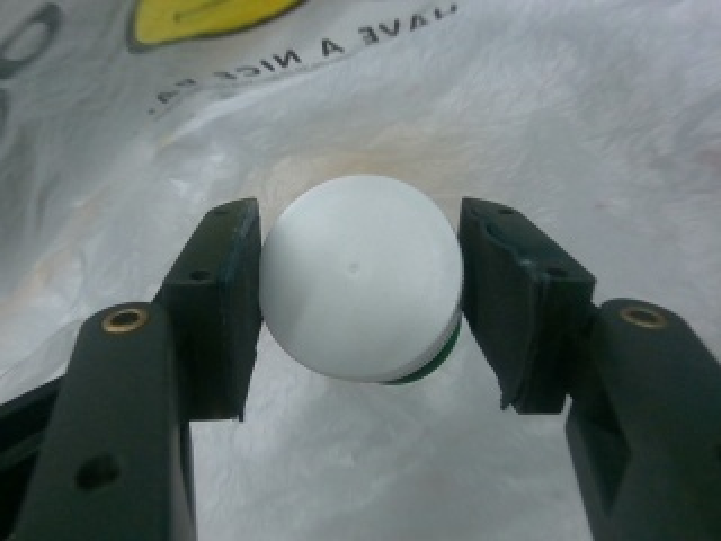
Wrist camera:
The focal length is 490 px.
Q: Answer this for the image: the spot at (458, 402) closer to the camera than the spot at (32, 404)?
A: No.
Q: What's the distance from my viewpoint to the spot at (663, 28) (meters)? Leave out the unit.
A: 0.263
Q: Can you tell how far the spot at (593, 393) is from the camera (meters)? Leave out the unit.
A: 0.068
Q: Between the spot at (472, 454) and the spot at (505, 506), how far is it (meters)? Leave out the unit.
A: 0.019
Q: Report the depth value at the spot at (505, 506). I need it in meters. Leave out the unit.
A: 0.156
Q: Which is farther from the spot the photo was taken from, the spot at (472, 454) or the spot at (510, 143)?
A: spot at (510, 143)
